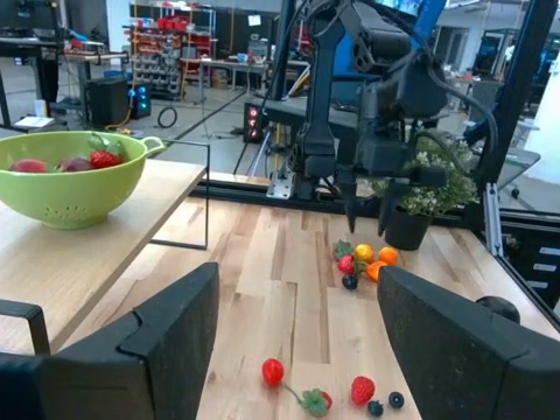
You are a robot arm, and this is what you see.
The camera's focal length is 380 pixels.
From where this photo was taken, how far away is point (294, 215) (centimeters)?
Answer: 78 cm
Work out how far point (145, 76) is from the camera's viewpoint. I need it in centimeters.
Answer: 405 cm
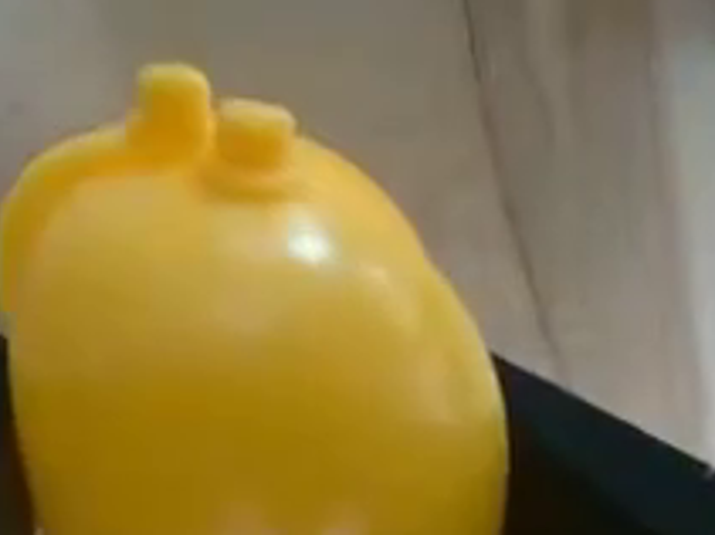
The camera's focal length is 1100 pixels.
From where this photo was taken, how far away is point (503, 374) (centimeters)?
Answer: 10 cm
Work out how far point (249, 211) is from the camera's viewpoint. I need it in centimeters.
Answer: 8 cm
